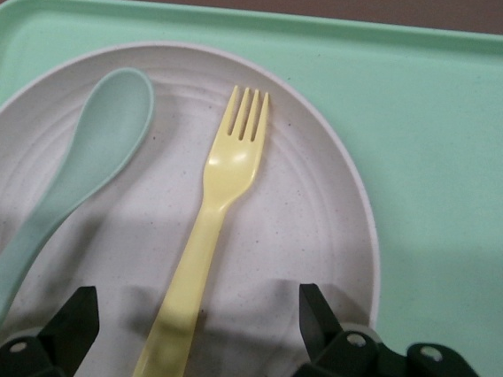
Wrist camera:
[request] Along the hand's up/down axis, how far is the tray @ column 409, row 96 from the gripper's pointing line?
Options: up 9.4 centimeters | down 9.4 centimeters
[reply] up 9.4 centimeters
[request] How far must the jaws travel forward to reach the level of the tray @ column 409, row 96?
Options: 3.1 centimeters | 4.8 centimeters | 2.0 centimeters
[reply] 2.0 centimeters
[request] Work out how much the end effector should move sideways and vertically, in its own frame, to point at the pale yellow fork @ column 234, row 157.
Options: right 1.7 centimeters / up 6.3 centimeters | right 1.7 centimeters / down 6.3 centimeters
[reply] right 1.7 centimeters / up 6.3 centimeters
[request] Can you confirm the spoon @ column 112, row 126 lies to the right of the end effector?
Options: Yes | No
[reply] No
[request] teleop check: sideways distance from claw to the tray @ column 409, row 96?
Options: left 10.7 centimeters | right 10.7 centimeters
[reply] right 10.7 centimeters
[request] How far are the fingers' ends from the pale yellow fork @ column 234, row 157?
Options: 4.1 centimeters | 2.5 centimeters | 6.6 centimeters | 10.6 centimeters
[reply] 6.6 centimeters
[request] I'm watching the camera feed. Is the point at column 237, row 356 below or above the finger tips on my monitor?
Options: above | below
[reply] below
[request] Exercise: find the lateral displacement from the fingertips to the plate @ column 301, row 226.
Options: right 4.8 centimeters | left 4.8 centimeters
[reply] right 4.8 centimeters
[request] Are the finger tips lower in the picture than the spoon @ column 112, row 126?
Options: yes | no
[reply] yes
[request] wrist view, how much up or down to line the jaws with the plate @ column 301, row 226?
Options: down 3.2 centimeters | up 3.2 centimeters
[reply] up 3.2 centimeters
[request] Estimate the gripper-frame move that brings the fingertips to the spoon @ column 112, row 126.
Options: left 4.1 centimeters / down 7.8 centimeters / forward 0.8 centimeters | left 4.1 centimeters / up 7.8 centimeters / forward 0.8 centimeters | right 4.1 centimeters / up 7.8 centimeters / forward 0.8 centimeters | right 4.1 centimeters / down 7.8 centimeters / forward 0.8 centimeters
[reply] left 4.1 centimeters / up 7.8 centimeters / forward 0.8 centimeters
